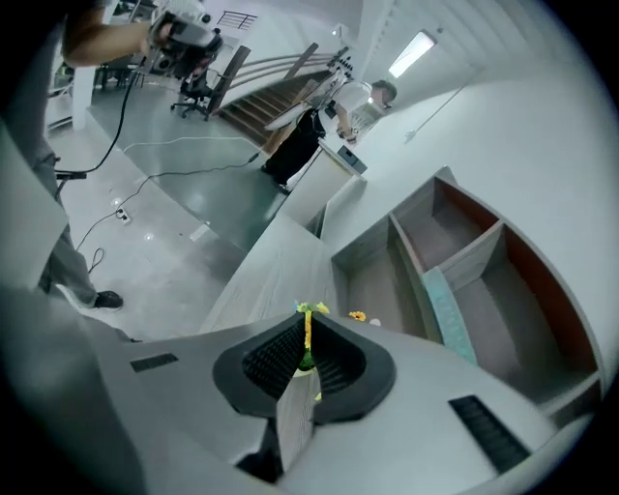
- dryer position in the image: No dryer in view
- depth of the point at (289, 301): 42 cm
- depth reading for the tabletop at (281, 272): 47 cm
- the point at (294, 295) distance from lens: 45 cm
